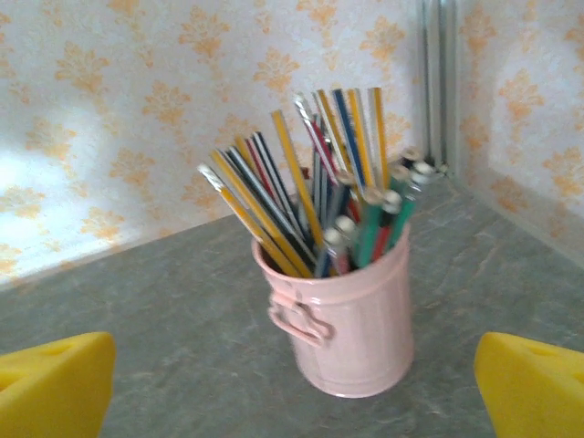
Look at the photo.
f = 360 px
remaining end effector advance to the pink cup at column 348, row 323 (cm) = 9
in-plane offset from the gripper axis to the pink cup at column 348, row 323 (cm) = right: 3, then down: 7
